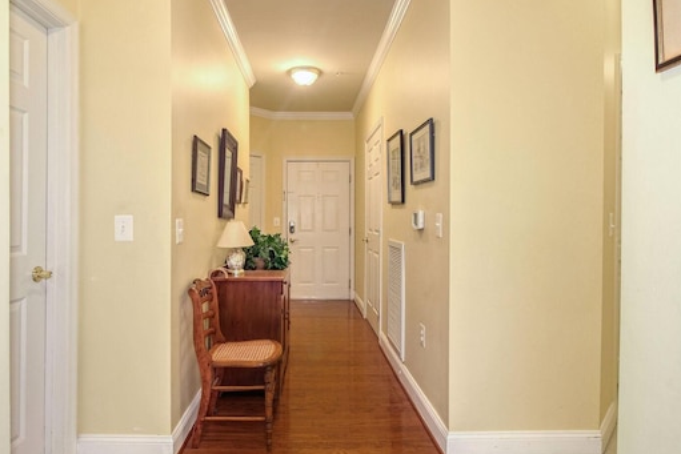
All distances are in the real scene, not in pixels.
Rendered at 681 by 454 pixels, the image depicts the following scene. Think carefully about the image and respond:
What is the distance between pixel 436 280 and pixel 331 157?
12.5 ft

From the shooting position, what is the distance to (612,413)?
2202 millimetres

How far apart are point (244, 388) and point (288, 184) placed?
12.9ft

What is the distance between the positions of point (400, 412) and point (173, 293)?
1.52m

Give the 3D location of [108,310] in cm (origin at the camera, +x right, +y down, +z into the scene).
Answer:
(-110, 40, 178)

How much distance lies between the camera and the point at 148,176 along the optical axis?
179 cm

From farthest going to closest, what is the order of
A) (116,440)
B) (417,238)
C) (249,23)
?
(249,23), (417,238), (116,440)

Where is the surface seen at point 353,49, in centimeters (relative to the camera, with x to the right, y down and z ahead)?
(11, -160, 362)

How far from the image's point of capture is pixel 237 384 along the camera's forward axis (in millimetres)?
2552

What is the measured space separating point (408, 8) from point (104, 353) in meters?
2.72

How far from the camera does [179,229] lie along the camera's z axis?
6.33 feet

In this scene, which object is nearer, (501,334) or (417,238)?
(501,334)

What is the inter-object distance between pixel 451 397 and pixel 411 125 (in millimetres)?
1662

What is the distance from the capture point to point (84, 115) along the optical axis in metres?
1.77

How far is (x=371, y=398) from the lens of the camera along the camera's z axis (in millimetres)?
2592

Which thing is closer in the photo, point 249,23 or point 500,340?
point 500,340

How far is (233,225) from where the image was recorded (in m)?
2.58

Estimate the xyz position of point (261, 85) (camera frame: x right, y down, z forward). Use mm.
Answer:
(-924, -1633, 4539)

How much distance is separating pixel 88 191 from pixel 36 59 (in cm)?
59

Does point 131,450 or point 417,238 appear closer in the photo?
point 131,450

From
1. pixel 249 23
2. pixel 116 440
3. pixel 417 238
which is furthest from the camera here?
pixel 249 23

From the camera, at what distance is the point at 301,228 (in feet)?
18.5

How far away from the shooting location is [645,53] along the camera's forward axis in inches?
37.9
